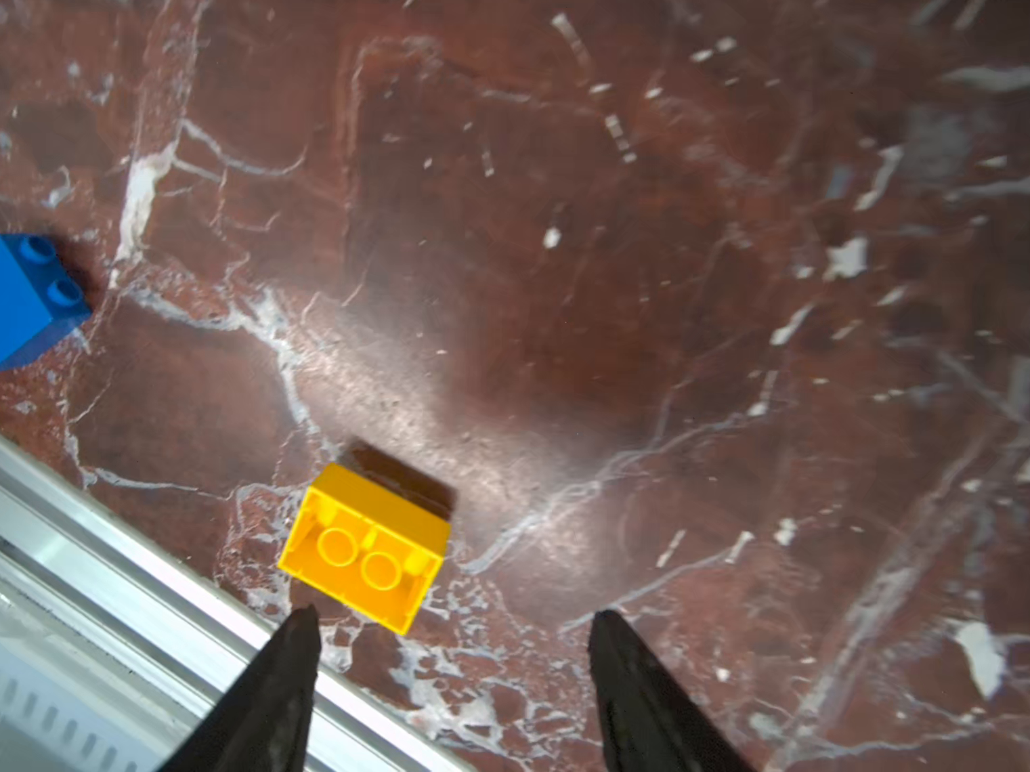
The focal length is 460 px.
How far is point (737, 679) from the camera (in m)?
0.163
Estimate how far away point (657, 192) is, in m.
0.135
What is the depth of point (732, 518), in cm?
15.1
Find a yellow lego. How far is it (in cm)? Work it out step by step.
Position in the image: (368, 544)
Edge pixels: (299, 511), (431, 582)
Size in pixels = √((431 - 299)² + (582 - 511)²) = 150 px
Physical size ≈ 4.8 cm
Depth = focal length × physical size / size in pixels = 460 × 4.8 / 150 = 14.7 cm
